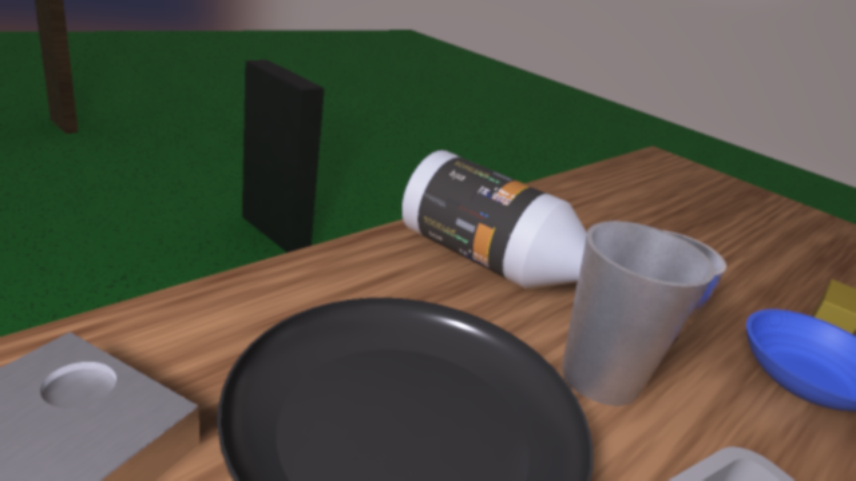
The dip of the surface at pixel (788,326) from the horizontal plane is 57°.
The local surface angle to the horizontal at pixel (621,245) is 83°.
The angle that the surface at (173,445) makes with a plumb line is 0°.
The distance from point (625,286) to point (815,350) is 208 millimeters.
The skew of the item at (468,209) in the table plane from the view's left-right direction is 38°.
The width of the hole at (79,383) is 29 millimeters.
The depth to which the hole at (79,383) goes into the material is 4 millimeters.
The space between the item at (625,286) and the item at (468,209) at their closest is 27 millimeters.
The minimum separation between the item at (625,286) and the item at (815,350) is 72 millimeters.
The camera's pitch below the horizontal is 28°.
